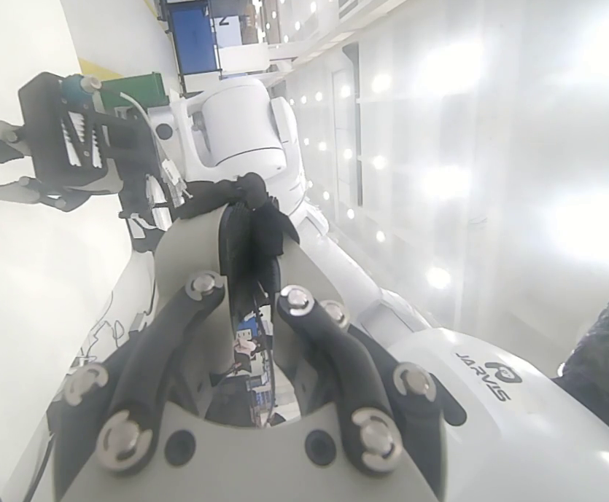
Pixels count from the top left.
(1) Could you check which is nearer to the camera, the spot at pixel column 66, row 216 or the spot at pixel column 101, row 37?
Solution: The spot at pixel column 66, row 216.
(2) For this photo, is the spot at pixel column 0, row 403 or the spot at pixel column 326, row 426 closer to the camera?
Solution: The spot at pixel column 326, row 426.
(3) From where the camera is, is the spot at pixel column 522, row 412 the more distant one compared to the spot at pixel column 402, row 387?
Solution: Yes.
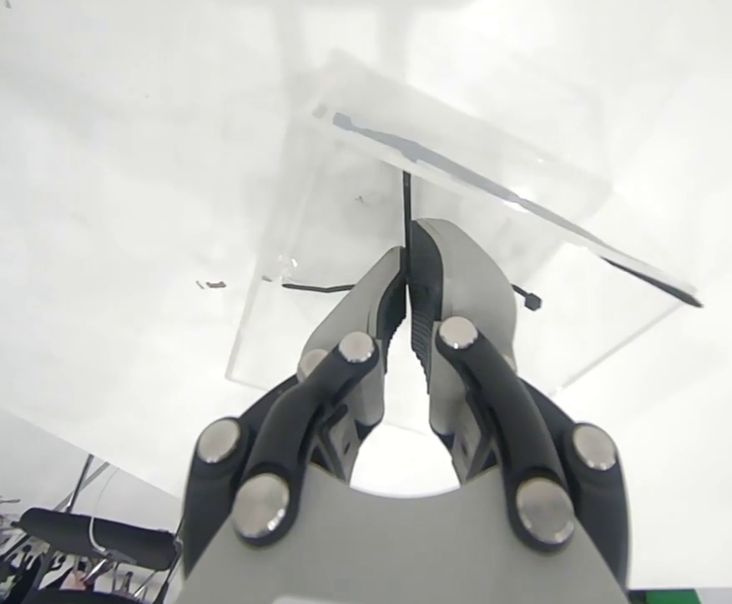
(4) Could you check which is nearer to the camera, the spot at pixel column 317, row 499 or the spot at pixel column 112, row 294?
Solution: The spot at pixel column 317, row 499.
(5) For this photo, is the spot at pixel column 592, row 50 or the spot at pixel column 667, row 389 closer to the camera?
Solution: The spot at pixel column 592, row 50.
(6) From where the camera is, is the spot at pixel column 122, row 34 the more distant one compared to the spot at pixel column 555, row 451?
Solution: Yes.
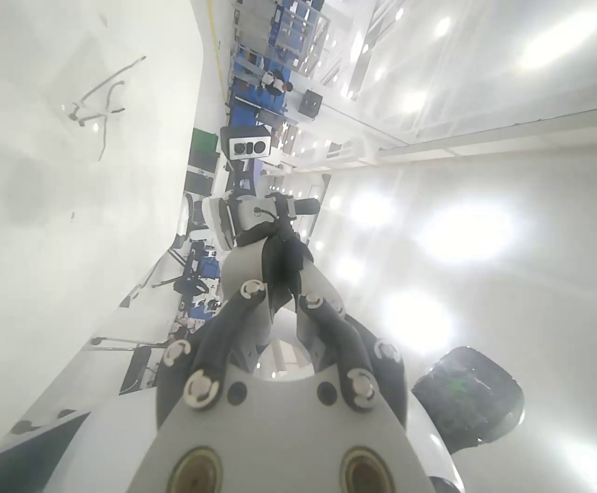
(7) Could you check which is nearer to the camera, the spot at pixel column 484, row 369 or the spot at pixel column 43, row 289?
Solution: The spot at pixel column 43, row 289.
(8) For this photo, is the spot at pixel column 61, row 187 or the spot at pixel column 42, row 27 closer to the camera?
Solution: The spot at pixel column 42, row 27.
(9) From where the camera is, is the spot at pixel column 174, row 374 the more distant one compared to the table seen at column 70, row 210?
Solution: No.
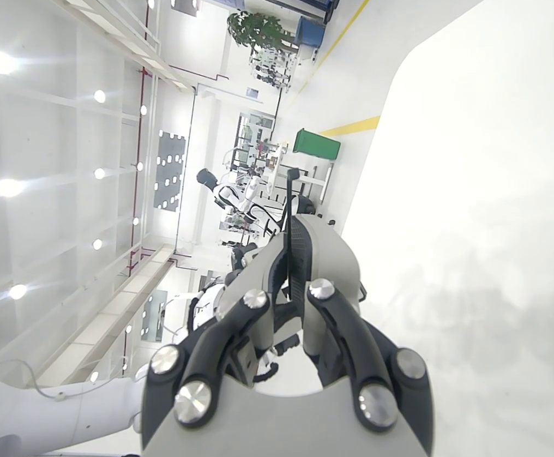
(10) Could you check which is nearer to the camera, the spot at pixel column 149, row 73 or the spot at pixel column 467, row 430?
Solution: The spot at pixel column 467, row 430.
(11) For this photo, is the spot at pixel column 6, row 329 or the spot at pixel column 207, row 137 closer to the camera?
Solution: The spot at pixel column 6, row 329.
